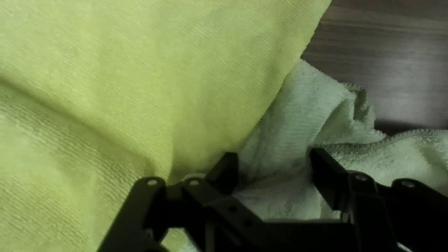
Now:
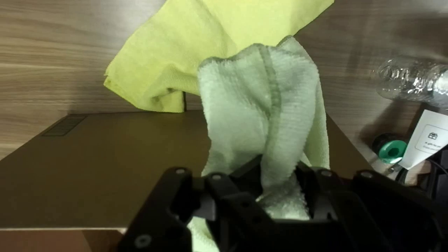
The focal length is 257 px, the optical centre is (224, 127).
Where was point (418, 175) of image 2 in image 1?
out of view
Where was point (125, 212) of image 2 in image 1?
out of view
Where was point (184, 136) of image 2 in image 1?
out of view
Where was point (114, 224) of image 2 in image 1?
out of view
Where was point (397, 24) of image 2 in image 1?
out of view
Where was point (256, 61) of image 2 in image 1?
moved
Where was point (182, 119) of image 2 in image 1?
out of view
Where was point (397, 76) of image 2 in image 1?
out of view
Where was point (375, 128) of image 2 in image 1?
out of view
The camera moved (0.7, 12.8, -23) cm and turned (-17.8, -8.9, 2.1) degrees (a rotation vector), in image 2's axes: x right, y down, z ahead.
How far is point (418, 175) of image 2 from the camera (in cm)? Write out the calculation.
In image 1: out of view, so can't triangulate
Estimated depth ≈ 50.1 cm
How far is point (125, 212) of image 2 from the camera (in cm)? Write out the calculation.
In image 1: out of view, so can't triangulate
Estimated depth ≈ 24.6 cm
